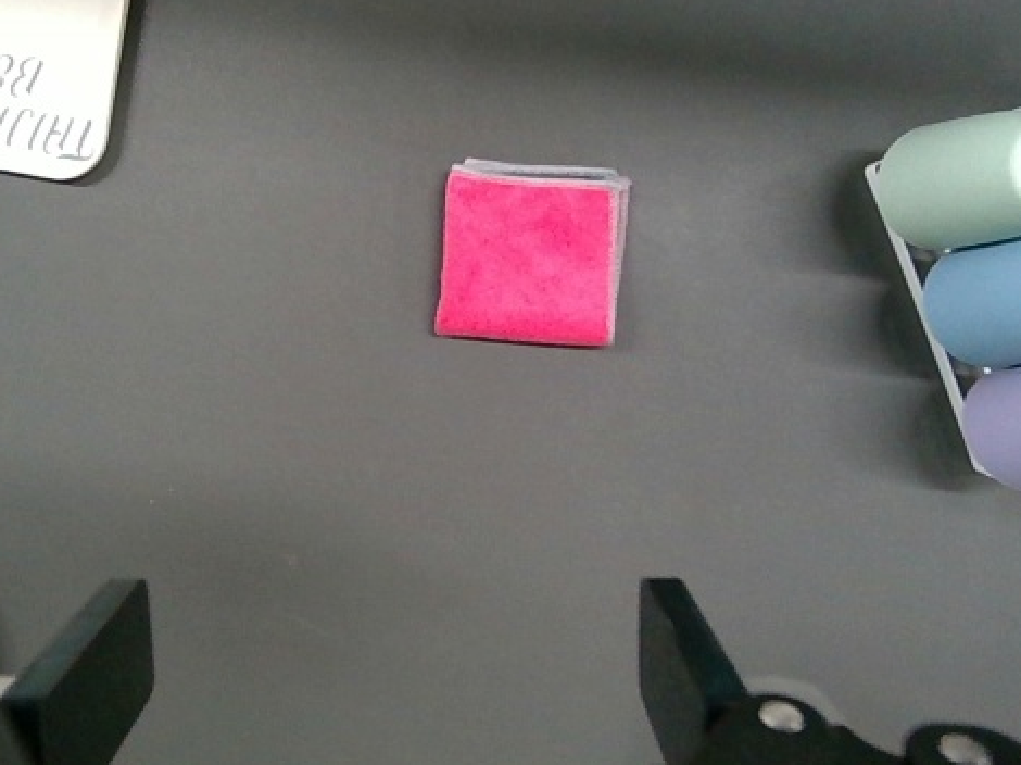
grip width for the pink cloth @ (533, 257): 0.12 metres.
